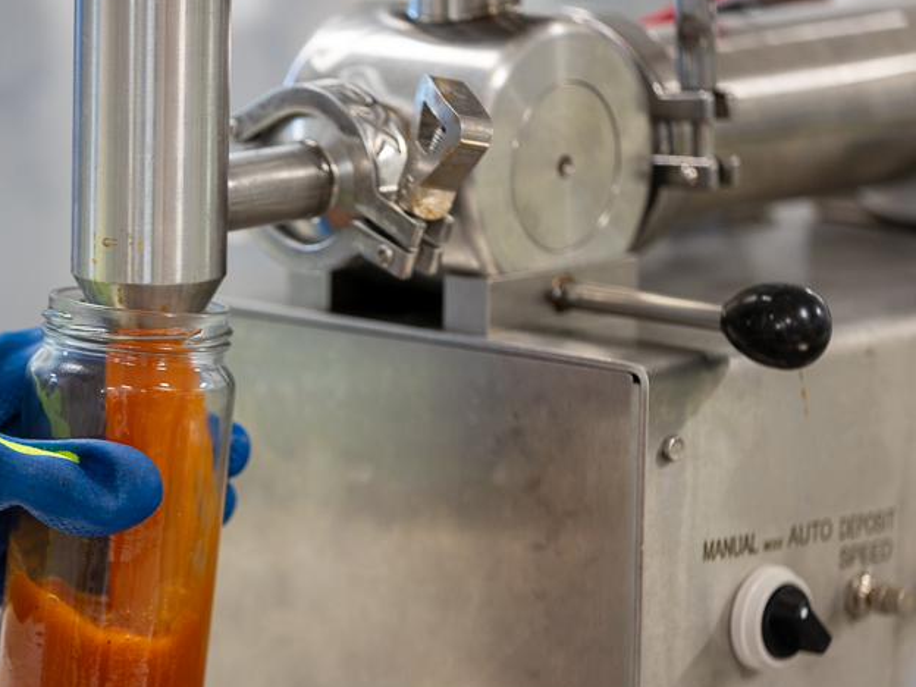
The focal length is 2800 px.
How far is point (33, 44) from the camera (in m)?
1.318
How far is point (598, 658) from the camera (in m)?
0.910
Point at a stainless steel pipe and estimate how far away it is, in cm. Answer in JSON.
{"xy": [278, 185], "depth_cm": 90.6}
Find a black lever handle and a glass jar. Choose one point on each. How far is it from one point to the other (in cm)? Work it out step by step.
Black lever handle: pixel (742, 317), depth ≈ 88.9 cm
Glass jar: pixel (116, 586), depth ≈ 84.3 cm
Difference in the image plane ≈ 21.4 cm
Depth difference = 88.9 − 84.3 = 4.6 cm
Total distance = √(difference in the image plane² + depth difference²) = √(21.4² + 4.6²) = 21.9 cm
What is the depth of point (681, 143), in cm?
97.2
